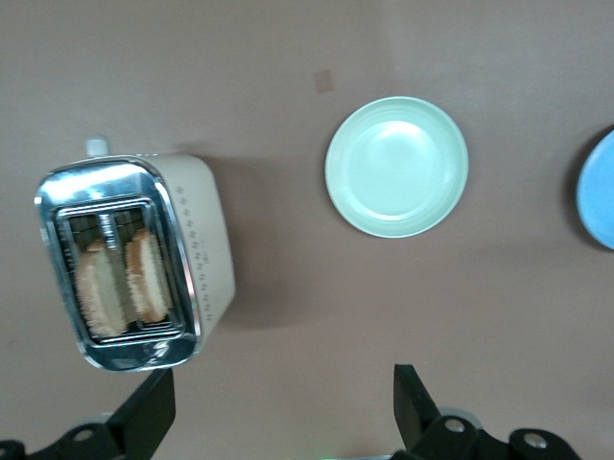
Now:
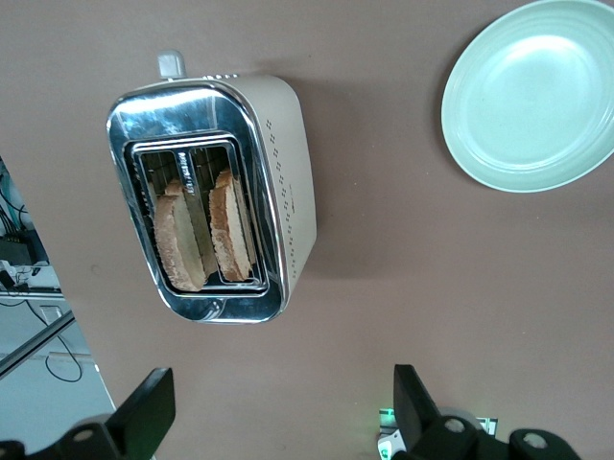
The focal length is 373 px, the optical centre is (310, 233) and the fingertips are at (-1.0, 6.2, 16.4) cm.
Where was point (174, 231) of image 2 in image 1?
[94, 279]
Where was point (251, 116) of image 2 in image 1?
[164, 183]
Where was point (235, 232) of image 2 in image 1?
[150, 278]
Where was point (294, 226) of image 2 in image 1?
[207, 275]
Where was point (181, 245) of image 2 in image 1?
[102, 293]
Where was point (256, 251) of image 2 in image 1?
[171, 297]
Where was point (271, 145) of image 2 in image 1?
[182, 206]
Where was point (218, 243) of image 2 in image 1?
[133, 286]
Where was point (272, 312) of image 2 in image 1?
[189, 353]
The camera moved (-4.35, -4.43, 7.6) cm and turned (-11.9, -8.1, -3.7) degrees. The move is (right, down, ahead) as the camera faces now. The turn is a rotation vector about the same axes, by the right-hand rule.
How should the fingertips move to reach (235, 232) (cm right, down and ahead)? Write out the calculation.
Match in image 1: (150, 278)
Lens distortion: small
With the camera's turn undone = (150, 278) rotated by (11.9, 8.1, 3.7) degrees = (209, 192)
Parallax in y = 192 − 232 = -40 px
Pixels from centre = 192 − 233 = -41 px
Depth = (focal length × move down − pixels from centre × move ahead) / parallax = (373 × (-4.43) − (-41) × 7.6) / (-40) = (-1652.39 − (-311.6)) / (-40) = -1340.79 / (-40) = 33.5 cm
Right of the camera = (x − centre x) × depth / focal length = (235 − 310) × 33.5 / 373 = -6.7 cm
Down from the camera = (y − centre y) × depth / focal length = (232 − 233) × 33.5 / 373 = -0.1 cm
From the fingertips = (right, down, depth) − fingertips = (-6.7, -0.1, 33.5) − (-1.0, 6.2, 16.4) = (-5.7, -6.3, 17.1) cm
Between the fingers? no
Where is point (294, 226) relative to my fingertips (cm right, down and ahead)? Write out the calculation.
Match in image 1: (207, 275)
Lens distortion: small
With the camera's turn undone = (207, 275) rotated by (11.9, 8.1, 3.7) degrees = (262, 192)
Parallax in y = 192 − 226 = -34 px
Pixels from centre = 192 − 233 = -41 px
Depth = (focal length × move down − pixels from centre × move ahead) / parallax = (373 × (-4.43) − (-41) × 7.6) / (-34) = (-1652.39 − (-311.6)) / (-34) = -1340.79 / (-34) = 39.4 cm
Right of the camera = (x − centre x) × depth / focal length = (294 − 310) × 39.4 / 373 = -1.7 cm
Down from the camera = (y − centre y) × depth / focal length = (226 − 233) × 39.4 / 373 = -0.7 cm
From the fingertips = (right, down, depth) − fingertips = (-1.7, -0.7, 39.4) − (-1.0, 6.2, 16.4) = (-0.7, -6.9, 23.0) cm
Between the fingers? no
